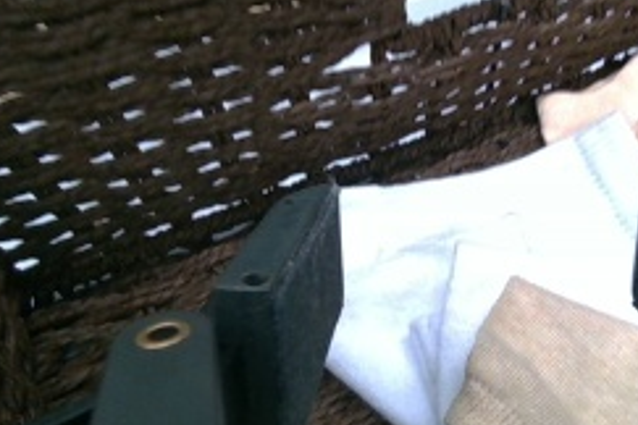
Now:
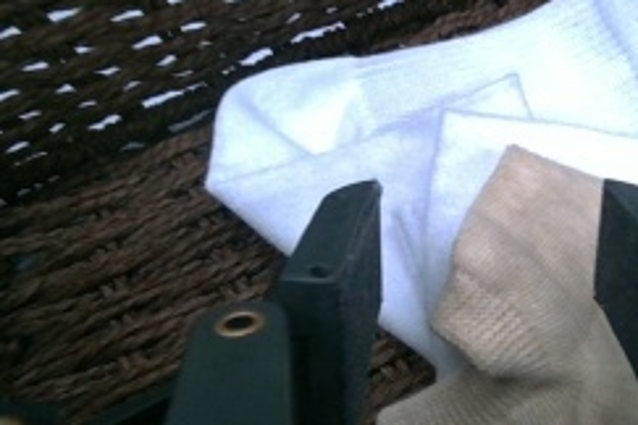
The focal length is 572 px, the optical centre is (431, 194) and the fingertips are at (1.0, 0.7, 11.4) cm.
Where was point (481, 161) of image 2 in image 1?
[489, 287]
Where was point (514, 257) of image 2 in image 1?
[516, 369]
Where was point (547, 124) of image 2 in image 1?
[542, 257]
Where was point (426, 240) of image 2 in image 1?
[440, 350]
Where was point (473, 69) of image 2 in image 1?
[480, 202]
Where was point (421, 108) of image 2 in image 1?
[435, 234]
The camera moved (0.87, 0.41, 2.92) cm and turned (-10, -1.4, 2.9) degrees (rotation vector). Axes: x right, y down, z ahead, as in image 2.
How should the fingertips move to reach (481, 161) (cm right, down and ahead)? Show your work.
In image 1: (489, 287)
Lens distortion: small
With the camera's turn undone = (489, 287) rotated by (10, 1.4, -2.9) degrees = (504, 183)
Disparity in x = 504 - 481 = 23 px
Pixels from centre = 504 - 431 = 73 px
Depth = (focal length · move right - pixels from centre · move ahead) / disparity = (572 · 0.87 - 73 · 2.92) / 23 = (497.64 - 213.16) / 23 = 284.48 / 23 = 12.4 cm
Right of the camera = (x - centre x) · depth / focal length = (481 - 431) · 12.4 / 572 = 1.1 cm
Down from the camera = (y - centre y) · depth / focal length = (161 - 194) · 12.4 / 572 = -0.7 cm
Offset = (right, down, depth) - fingertips = (1.1, -0.7, 12.4) - (1.0, 0.7, 11.4) = (0.1, -1.4, 1.0) cm
Between the fingers? maybe
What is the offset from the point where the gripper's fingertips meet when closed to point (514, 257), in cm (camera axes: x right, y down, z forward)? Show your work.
In image 1: (516, 369)
Lens distortion: small
With the camera's turn undone = (516, 369) rotated by (10, 1.4, -2.9) degrees = (533, 260)
Disparity in x = 533 - 514 = 19 px
Pixels from centre = 533 - 431 = 102 px
Depth = (focal length · move right - pixels from centre · move ahead) / disparity = (572 · 0.87 - 102 · 2.92) / 19 = (497.64 - 297.84) / 19 = 199.8 / 19 = 10.5 cm
Right of the camera = (x - centre x) · depth / focal length = (514 - 431) · 10.5 / 572 = 1.5 cm
Down from the camera = (y - centre y) · depth / focal length = (257 - 194) · 10.5 / 572 = 1.2 cm
Offset = (right, down, depth) - fingertips = (1.5, 1.2, 10.5) - (1.0, 0.7, 11.4) = (0.5, 0.5, -0.9) cm
Between the fingers? yes
